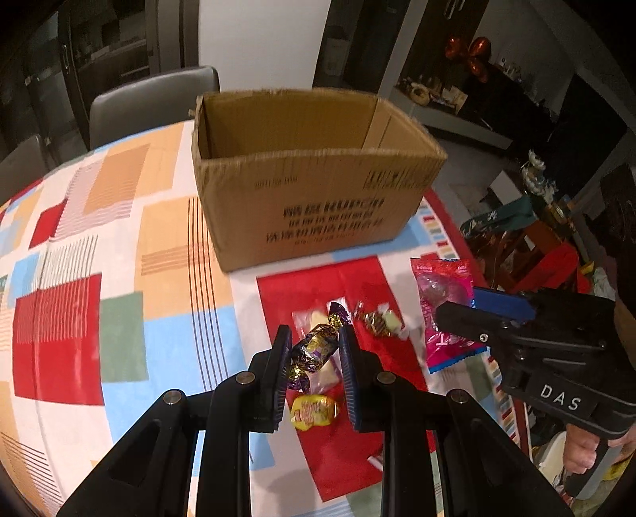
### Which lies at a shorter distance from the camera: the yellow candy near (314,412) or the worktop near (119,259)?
the yellow candy

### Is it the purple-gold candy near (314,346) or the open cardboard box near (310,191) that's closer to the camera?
the purple-gold candy

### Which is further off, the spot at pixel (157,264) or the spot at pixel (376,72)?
the spot at pixel (376,72)

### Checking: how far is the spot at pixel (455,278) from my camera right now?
around 15.1 centimetres

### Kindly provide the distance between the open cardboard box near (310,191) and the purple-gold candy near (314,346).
around 12.8 centimetres

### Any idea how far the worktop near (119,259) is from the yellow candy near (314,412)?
around 30.6 centimetres

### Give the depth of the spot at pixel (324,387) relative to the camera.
around 22.5 centimetres

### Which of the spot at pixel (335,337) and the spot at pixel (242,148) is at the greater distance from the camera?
the spot at pixel (242,148)

